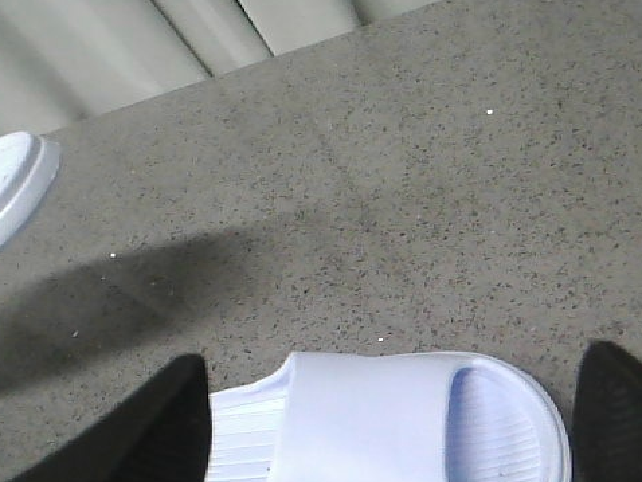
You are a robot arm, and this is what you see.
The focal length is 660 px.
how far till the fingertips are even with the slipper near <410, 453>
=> 12.6 cm
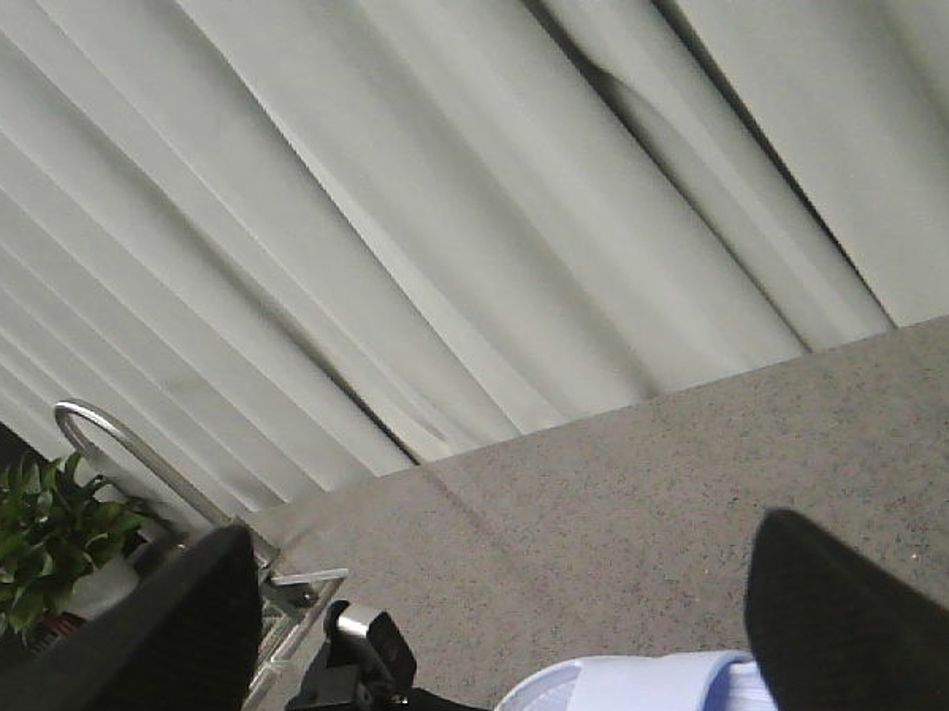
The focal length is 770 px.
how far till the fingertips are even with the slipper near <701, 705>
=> 14.4 cm
